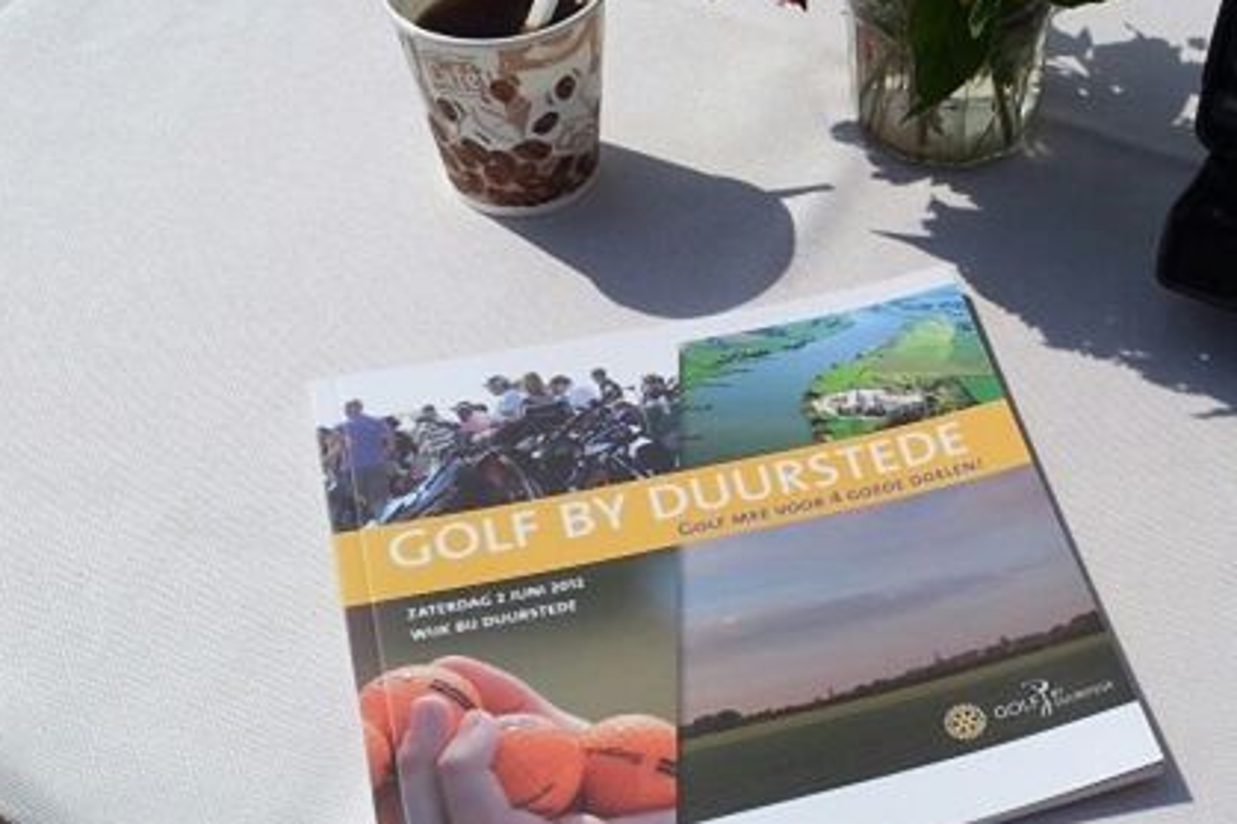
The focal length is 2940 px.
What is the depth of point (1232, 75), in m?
0.90
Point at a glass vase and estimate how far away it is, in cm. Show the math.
Position in the image: (969, 104)
Edges: (848, 25), (1028, 128)
Apparent size = √((1028 - 848)² + (128 - 25)²) = 207 px
Physical size ≈ 6.7 cm
Depth = focal length × physical size / apparent size = 2940 × 6.7 / 207 = 95.2 cm
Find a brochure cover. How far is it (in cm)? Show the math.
Position in the image: (704, 612)
Edges: (355, 660), (1076, 559)
Apparent size = √((1076 - 355)² + (660 - 559)²) = 728 px
Physical size ≈ 20.4 cm
Depth = focal length × physical size / apparent size = 2940 × 20.4 / 728 = 82.4 cm
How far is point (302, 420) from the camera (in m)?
0.87
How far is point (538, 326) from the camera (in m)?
0.91
